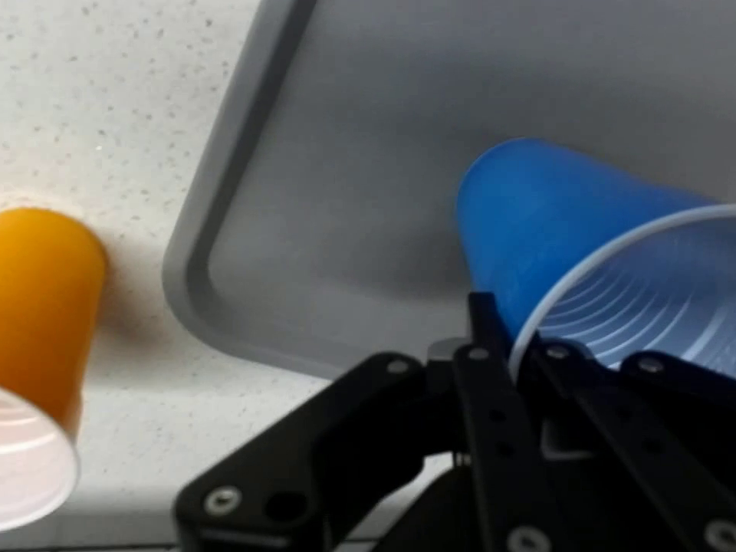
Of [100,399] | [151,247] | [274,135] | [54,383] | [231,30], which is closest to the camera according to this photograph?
[54,383]

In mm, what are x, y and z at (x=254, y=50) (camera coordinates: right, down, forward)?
(-44, -89, 221)

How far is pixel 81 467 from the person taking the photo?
0.390 m

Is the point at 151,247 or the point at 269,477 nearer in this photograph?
the point at 269,477

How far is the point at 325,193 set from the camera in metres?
0.279

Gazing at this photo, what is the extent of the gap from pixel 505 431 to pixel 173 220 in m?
0.231

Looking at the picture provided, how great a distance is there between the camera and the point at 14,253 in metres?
0.234

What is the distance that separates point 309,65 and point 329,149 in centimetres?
4.0

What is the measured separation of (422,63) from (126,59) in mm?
123

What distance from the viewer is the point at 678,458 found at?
84mm

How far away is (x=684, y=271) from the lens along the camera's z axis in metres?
0.183

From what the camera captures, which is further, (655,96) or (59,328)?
(655,96)

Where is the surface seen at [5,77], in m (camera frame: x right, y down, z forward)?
(-0.147, -0.080, 0.232)

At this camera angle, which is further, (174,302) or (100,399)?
(100,399)

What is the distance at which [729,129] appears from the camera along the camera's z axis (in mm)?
283

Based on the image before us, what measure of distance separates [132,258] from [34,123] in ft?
0.253

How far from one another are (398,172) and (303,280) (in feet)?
0.266

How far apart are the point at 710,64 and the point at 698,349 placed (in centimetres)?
15.7

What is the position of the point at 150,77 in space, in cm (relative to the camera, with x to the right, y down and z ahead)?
(-9.1, -8.4, 23.9)

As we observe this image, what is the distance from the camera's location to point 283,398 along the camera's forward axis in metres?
0.374

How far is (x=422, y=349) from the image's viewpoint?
0.356 metres

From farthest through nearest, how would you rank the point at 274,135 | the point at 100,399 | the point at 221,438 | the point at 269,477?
the point at 221,438 → the point at 100,399 → the point at 274,135 → the point at 269,477

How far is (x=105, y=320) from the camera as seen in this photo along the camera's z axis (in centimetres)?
31.5
